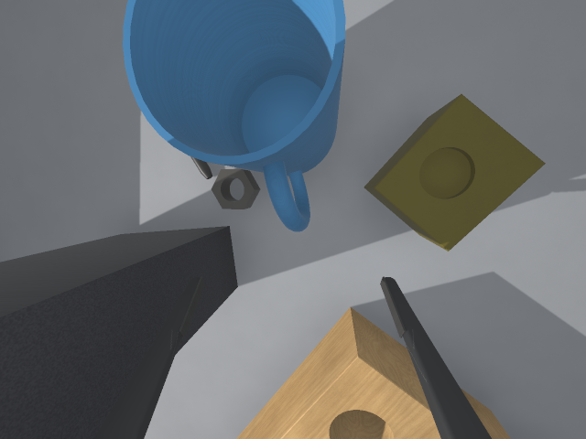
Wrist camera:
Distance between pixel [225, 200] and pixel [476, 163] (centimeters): 17.0
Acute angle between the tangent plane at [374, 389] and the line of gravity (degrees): 90
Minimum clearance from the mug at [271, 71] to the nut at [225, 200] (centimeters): 0.8
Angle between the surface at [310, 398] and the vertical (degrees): 1
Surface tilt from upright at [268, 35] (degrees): 0
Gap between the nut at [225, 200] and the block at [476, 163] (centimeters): 8.6
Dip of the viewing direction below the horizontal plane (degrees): 77
